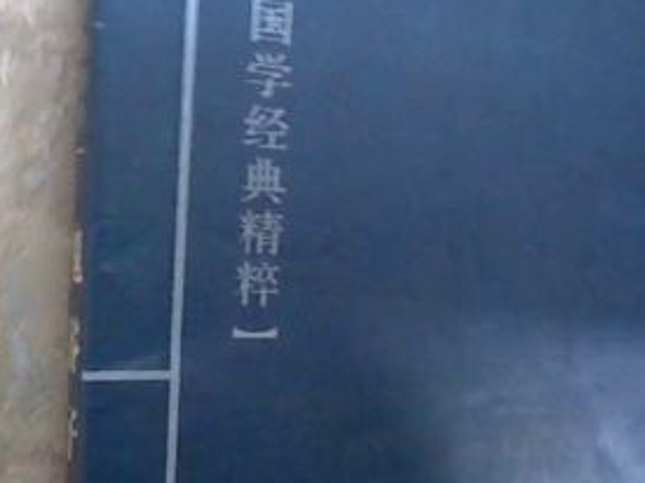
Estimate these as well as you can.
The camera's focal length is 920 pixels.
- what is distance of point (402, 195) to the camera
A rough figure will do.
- About 0.10 meters.
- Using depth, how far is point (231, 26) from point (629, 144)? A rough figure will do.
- About 0.05 meters.
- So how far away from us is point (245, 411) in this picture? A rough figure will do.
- About 0.09 meters.
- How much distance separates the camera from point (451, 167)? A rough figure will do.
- About 0.10 meters.
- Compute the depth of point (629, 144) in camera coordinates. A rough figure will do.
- About 0.11 meters.
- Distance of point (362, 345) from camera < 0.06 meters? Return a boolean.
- False
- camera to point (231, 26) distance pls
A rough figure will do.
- About 0.09 meters.
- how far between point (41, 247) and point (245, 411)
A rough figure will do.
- About 0.03 meters.
